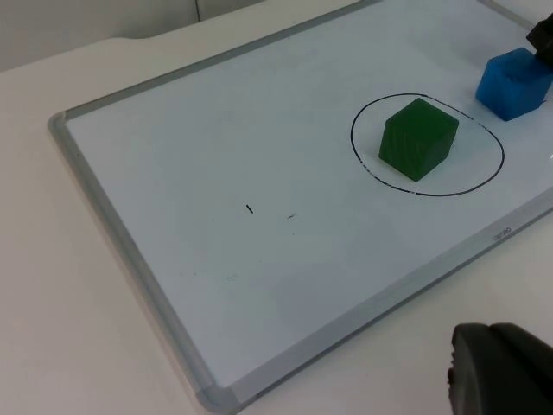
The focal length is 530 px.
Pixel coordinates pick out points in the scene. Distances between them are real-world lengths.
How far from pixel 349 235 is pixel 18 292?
11.22 inches

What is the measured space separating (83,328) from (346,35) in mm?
479

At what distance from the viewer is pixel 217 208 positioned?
49.8 cm

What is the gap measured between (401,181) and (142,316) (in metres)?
0.27

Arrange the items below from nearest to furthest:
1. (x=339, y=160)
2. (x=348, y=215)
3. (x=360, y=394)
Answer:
1. (x=360, y=394)
2. (x=348, y=215)
3. (x=339, y=160)

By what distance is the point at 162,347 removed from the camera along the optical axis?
16.15 inches

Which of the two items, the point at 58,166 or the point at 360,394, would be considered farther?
the point at 58,166

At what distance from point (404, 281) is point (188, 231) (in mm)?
195

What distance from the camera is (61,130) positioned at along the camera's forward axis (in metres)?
0.57

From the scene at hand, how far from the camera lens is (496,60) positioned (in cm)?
56.0

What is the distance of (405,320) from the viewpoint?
0.42 meters

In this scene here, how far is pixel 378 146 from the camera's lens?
1.800ft

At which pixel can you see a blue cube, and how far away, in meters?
[513,84], 0.545 meters

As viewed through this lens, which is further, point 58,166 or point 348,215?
point 58,166

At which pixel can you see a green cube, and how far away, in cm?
(417, 138), 48.2 cm

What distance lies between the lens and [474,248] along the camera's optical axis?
0.47 m

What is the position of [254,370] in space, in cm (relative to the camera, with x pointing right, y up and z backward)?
(-1.9, -11.4, -39.5)

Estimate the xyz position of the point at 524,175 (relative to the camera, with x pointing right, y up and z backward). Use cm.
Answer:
(23.7, 4.0, -51.9)

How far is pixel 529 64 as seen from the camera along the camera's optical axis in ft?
1.83
